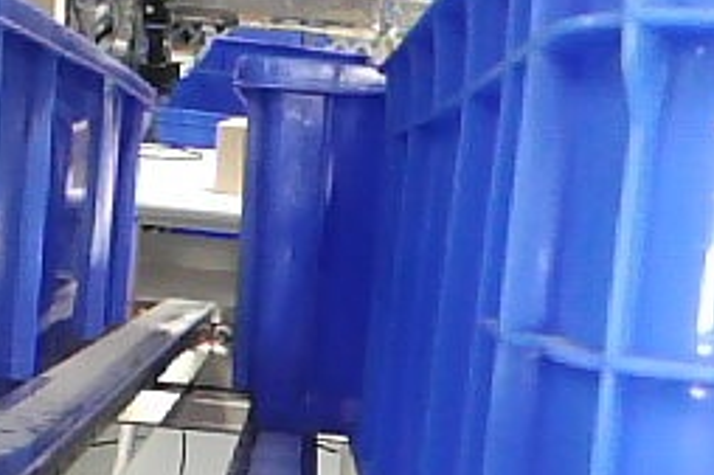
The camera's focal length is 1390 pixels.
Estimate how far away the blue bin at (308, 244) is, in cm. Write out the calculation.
True span ≈ 17.6 cm
Endpoints: (305, 431), (312, 63)
Apparent span = √((312 − 305)² + (431 − 63)²) = 368 px
Distance from the camera = focal length × true span / apparent span = 1390 × 17.6 / 368 = 66.5 cm
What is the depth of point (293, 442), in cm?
66.6
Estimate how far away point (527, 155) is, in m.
0.244
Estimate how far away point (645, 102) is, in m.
0.209
